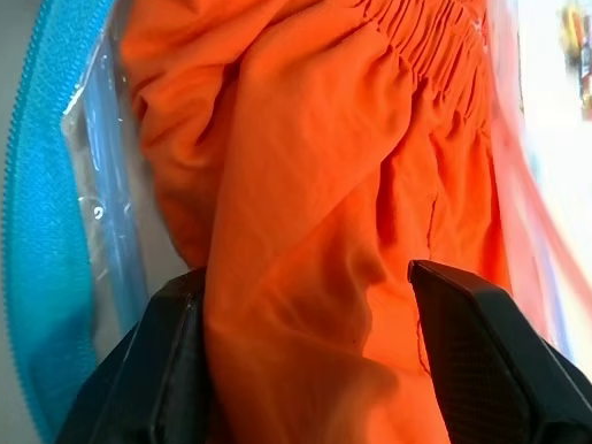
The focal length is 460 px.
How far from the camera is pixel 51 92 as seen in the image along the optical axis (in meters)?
0.076

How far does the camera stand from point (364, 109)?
114 mm

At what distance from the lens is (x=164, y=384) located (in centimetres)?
6.2

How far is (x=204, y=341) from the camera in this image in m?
0.078

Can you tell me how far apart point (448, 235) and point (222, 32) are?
0.101 meters

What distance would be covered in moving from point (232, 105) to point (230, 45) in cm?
1.2

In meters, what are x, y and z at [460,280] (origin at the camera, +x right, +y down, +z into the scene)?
(0.031, 0.011, 0.084)

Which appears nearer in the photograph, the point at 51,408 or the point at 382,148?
the point at 51,408

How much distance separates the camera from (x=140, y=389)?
0.201ft

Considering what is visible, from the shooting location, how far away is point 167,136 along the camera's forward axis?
8.9 cm

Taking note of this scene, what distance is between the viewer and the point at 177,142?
89mm

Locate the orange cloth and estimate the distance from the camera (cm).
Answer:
(309, 169), 9.3 cm

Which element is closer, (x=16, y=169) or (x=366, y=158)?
(x=16, y=169)

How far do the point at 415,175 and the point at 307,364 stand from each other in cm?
7.2

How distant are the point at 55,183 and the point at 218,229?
2.9 centimetres

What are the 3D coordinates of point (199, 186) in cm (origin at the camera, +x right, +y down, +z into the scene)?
(-1.9, -0.7, 9.0)

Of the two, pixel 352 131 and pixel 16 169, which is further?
pixel 352 131

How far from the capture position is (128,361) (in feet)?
0.212
